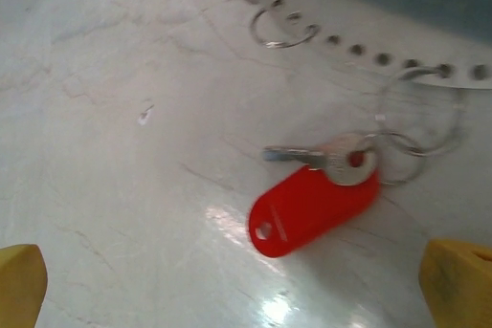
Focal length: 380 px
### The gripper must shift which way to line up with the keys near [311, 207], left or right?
Going by the photo, right.

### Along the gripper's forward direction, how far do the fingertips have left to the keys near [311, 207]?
Roughly 2.7 centimetres.

